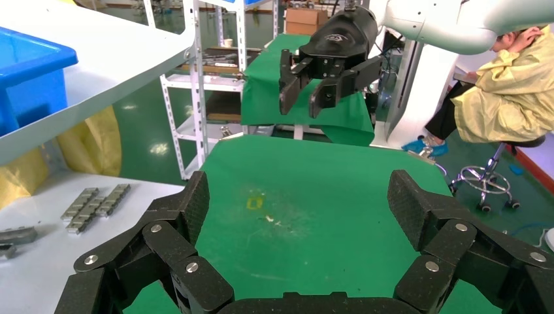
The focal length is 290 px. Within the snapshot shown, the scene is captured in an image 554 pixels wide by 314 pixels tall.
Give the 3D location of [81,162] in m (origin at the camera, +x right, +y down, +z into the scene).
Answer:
(-0.847, 0.009, 1.216)

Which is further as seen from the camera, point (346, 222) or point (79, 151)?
point (79, 151)

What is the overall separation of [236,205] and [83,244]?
0.56 m

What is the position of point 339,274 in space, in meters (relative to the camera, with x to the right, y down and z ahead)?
(0.128, 0.237, 0.590)

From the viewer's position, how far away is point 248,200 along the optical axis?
2.515 ft

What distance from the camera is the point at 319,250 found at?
64.1 centimetres

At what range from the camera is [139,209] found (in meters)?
1.05

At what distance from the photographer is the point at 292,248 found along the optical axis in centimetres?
64.2

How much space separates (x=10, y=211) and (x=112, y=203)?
358 mm

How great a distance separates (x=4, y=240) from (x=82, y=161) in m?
0.42

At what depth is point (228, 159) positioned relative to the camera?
918mm

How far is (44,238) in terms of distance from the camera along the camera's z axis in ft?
3.03

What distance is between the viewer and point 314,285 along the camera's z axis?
0.57 meters

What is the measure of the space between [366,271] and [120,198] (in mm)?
922

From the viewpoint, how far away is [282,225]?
0.70 m

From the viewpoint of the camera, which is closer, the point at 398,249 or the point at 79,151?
the point at 398,249

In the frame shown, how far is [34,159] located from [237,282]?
3.525 ft

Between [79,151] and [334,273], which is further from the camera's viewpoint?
[79,151]

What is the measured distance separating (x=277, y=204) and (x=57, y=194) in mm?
920

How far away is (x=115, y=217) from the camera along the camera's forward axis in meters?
1.01

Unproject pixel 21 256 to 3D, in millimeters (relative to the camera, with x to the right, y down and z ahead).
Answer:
(-786, 293, 864)
